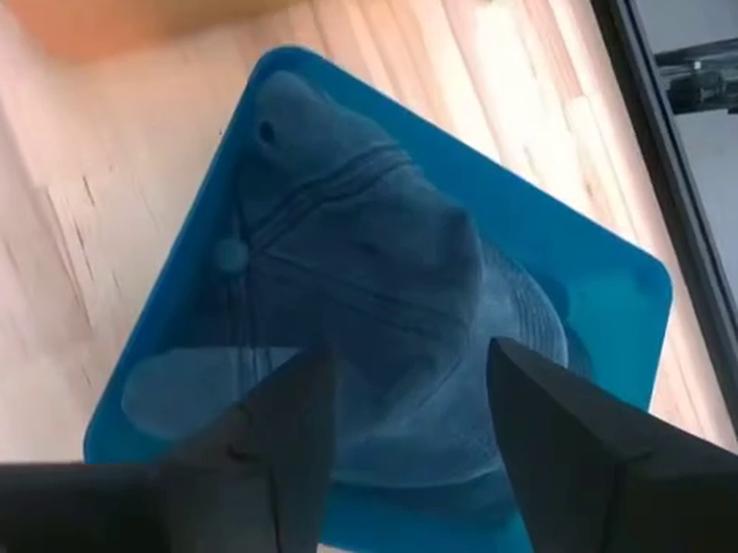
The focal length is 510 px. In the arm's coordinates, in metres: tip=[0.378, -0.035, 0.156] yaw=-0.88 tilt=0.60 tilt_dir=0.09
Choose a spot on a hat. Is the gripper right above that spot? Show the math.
Hat: at (358, 268)
Where the gripper would land: (272, 343)
Gap right in the image ~ 0.026 m
Gap up in the image ~ 0.033 m
Image right, in the arm's axes = (cos(yaw), sin(yaw)) = (cos(-0.88), sin(-0.88)) = (0.637, -0.771)
Image up, in the arm's axes = (-sin(yaw), cos(yaw)) = (0.771, 0.637)
Move = gap right * image right + gap up * image up = 0.026 * (0.637, -0.771) + 0.033 * (0.771, 0.637) = (0.042, 0.001) m
Goal = tip + move = (0.378, -0.035) + (0.042, 0.001) = (0.420, -0.034) m
Length of the move = sqrt(0.042**2 + 0.001**2) = 0.042 m
Lined up (within 0.02 m)? 0.042 >= 0.02, so no
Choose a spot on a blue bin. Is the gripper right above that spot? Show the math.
Blue bin: at (607, 281)
Where the gripper would land: (272, 343)
Gap right in the image ~ 0.191 m
Gap up in the image ~ 0.037 m
Image right, in the arm's axes = (cos(yaw), sin(yaw)) = (cos(-0.88), sin(-0.88)) = (0.637, -0.771)
Image up, in the arm's axes = (-sin(yaw), cos(yaw)) = (0.771, 0.637)
Move = gap right * image right + gap up * image up = 0.191 * (0.637, -0.771) + 0.037 * (0.771, 0.637) = (0.150, -0.124) m
Goal = tip + move = (0.378, -0.035) + (0.150, -0.124) = (0.528, -0.159) m
Length of the move = sqrt(0.150**2 + (-0.124)**2) = 0.195 m
Lined up (within 0.02 m)? 0.195 >= 0.02, so no
